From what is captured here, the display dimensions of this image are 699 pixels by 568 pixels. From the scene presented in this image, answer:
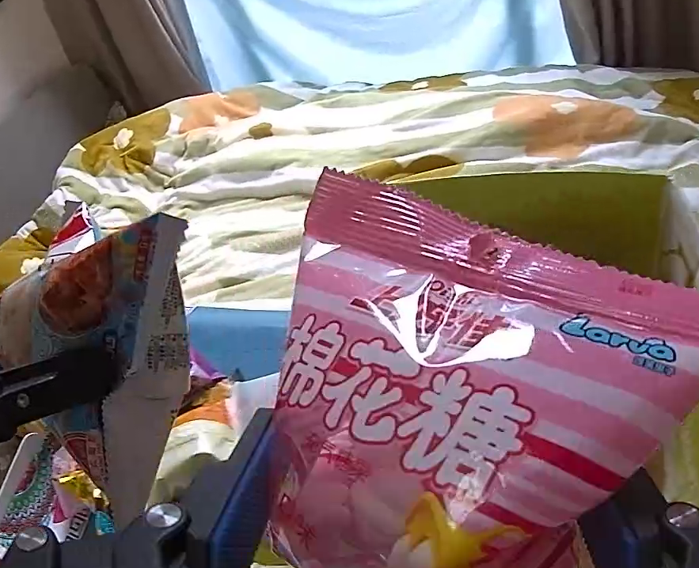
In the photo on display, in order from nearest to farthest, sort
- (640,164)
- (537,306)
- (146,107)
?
(537,306)
(640,164)
(146,107)

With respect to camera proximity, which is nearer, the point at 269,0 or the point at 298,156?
the point at 298,156

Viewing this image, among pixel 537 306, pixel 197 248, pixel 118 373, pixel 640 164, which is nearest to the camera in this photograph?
pixel 537 306

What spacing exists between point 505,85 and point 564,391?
120.3 centimetres

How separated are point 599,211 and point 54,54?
188.3 cm

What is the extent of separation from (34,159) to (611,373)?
1.67m

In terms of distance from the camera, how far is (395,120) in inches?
42.23

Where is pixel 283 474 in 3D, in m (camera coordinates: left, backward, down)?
(0.015, -0.096, 0.040)

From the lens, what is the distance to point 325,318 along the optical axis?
0.325ft

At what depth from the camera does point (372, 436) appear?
85 millimetres

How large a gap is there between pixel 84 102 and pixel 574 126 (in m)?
1.60

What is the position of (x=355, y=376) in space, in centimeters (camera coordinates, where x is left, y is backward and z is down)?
(-0.1, -9.2, 1.8)

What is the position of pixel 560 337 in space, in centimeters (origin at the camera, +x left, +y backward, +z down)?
(-3.5, -7.6, 0.9)

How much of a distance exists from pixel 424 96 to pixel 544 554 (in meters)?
1.15

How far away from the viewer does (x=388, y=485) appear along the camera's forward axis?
0.266 ft

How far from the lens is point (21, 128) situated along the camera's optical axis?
1246 mm

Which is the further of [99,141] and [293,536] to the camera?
[99,141]

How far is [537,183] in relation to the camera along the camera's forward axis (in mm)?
345

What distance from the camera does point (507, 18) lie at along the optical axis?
4.242ft

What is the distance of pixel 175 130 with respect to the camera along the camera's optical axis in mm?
1317

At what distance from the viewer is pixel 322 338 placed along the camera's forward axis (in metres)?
0.10

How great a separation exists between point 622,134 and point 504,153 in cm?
24.7
